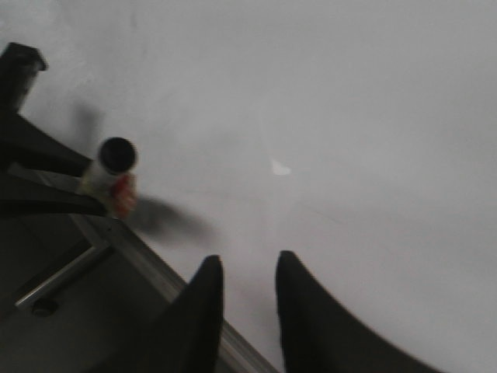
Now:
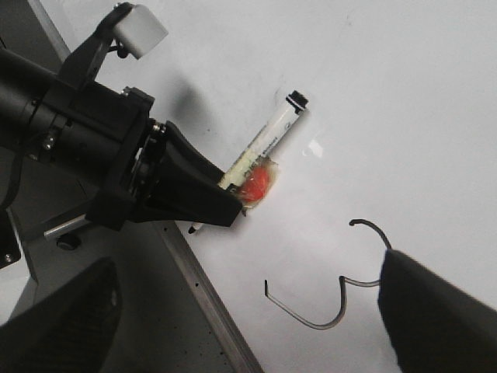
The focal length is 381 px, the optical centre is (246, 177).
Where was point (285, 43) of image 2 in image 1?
out of view
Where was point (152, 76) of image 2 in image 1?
hidden
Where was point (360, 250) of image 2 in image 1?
[234, 114]
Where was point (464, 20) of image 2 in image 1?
out of view
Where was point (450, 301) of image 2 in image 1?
on the gripper
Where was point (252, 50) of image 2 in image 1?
out of view
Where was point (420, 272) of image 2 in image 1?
on the gripper
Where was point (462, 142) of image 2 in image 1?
out of view
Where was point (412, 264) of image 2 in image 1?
on the gripper
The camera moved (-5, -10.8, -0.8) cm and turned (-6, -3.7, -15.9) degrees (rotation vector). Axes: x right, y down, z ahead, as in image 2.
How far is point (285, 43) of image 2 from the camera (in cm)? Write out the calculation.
Same point in image 1: out of view, so can't triangulate
Estimated depth ≈ 30.1 cm
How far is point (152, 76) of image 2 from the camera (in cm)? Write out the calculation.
Same point in image 1: hidden, so can't triangulate
Estimated depth ≈ 40.5 cm
